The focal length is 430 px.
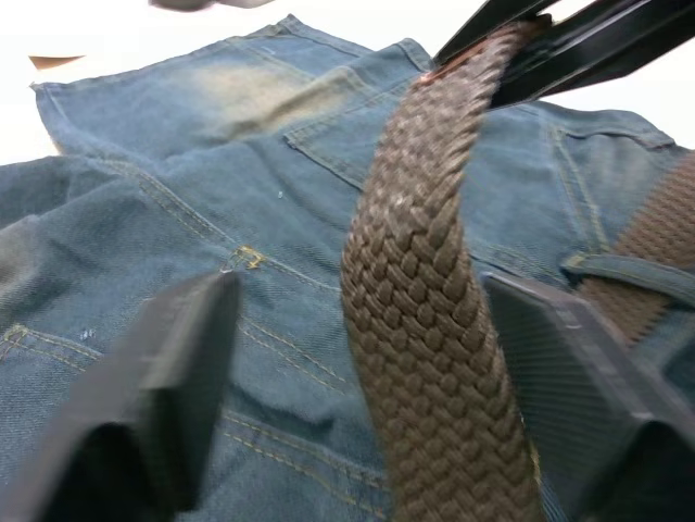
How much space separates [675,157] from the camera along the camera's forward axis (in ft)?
0.912

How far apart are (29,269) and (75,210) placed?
0.144 ft

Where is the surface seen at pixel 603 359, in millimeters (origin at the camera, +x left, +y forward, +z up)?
(-38, 63, -15)

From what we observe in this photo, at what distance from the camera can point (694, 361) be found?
0.170 metres

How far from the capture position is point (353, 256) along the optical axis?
0.090 metres

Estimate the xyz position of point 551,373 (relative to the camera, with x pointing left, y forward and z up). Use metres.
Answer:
(-0.034, 0.071, -0.019)

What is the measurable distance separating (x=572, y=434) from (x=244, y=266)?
0.193m

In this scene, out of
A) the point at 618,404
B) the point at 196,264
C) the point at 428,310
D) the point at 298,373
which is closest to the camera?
the point at 618,404

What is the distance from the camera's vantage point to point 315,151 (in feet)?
1.039

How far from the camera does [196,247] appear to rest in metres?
0.252

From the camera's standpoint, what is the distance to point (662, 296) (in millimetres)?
185

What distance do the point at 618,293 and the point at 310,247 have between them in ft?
0.504

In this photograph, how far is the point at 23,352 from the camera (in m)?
0.203

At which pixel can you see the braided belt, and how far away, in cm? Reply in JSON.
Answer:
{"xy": [422, 360], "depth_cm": 7.9}

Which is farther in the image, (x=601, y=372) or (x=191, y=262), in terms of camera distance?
(x=191, y=262)

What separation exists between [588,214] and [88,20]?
0.606 m

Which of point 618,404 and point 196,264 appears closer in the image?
point 618,404

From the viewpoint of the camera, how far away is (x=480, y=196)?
0.890 ft
